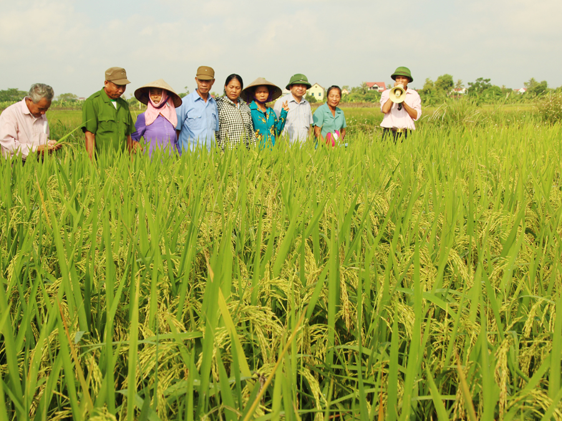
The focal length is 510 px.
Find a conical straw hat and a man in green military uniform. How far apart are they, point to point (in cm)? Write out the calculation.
Conical straw hat: pixel (156, 85), depth ≈ 469.4 cm
Man in green military uniform: pixel (108, 116), depth ≈ 454.3 cm
Gap in the image plane ≈ 51.5 cm
Depth gap = 469.4 − 454.3 = 15.1 cm
Distance = √(gap in the image plane² + depth gap²) = √(51.5² + 15.1²) = 53.7 cm
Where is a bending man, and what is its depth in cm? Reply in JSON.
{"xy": [27, 125], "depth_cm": 432.7}
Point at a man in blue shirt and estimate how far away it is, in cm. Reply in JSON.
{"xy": [198, 115], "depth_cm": 488.3}
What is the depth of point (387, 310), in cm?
186.0
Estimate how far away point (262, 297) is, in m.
1.933
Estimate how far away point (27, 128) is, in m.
4.328
